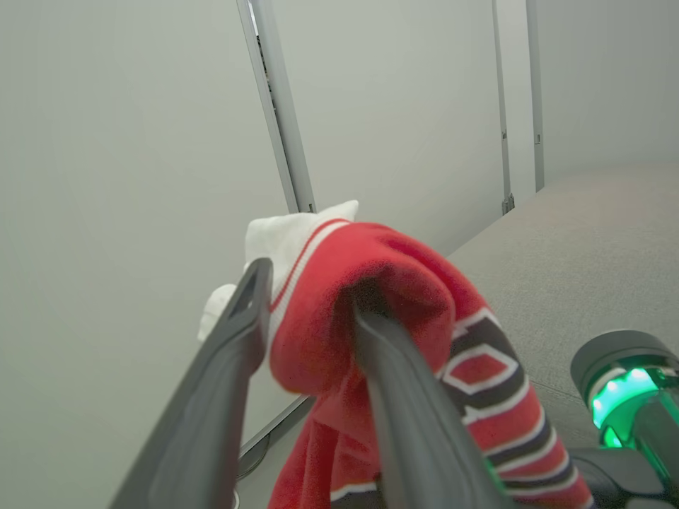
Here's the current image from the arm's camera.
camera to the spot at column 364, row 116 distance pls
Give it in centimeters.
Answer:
around 86.6 cm
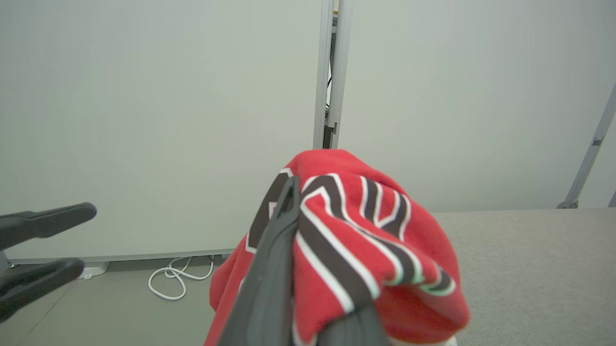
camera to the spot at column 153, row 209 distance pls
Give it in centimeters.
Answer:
around 68.8 cm
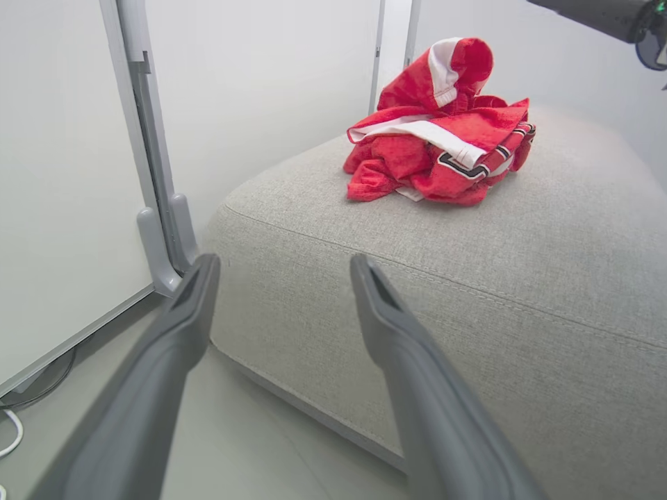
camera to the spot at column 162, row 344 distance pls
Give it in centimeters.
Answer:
around 7.1 cm
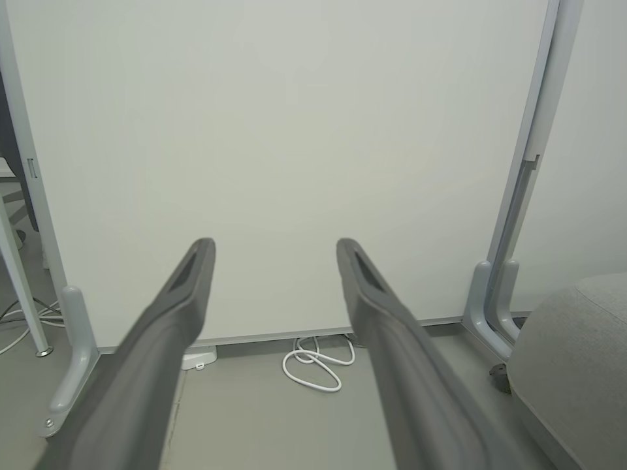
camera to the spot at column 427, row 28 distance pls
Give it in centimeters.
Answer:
around 58.0 cm
